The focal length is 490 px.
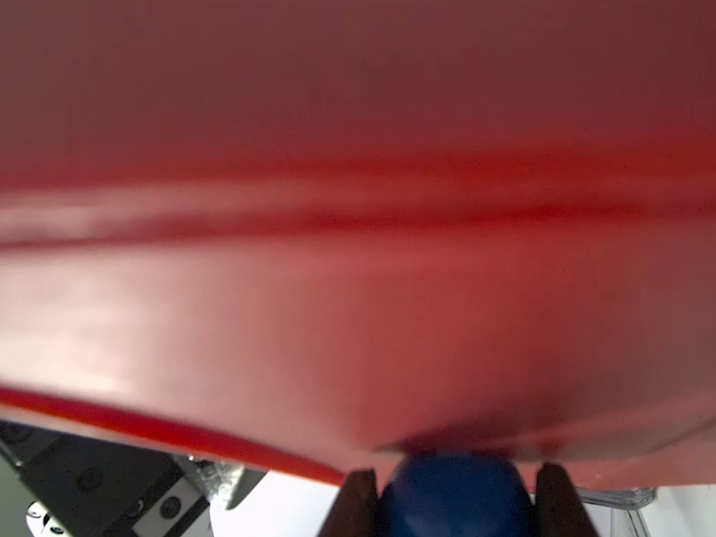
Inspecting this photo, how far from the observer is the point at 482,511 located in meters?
0.080

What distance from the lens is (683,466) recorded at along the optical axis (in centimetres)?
10.5

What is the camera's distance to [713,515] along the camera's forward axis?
0.367m

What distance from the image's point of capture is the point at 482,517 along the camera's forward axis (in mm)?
79

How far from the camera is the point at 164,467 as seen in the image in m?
0.178

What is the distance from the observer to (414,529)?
8.1cm

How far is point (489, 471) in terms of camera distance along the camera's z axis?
0.276 ft
